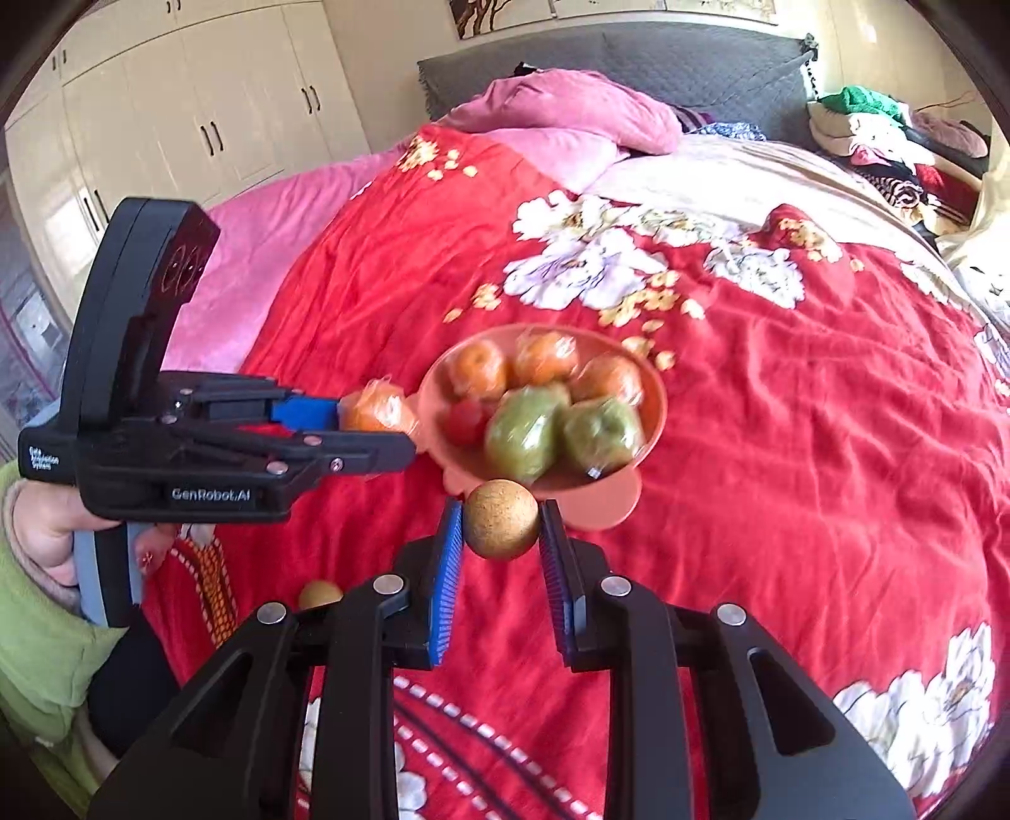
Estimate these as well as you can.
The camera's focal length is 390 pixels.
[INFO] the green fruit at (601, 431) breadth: 0.04 m
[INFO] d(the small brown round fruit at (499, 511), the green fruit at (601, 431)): 0.09 m
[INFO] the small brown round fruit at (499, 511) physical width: 0.02 m
